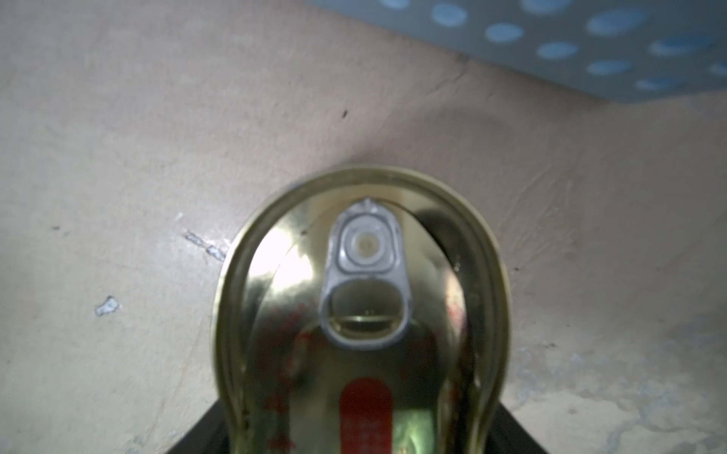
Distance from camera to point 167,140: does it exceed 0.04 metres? yes
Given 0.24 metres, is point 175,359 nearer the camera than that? yes
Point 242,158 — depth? 0.096 metres
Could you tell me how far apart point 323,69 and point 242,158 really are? 0.042 metres
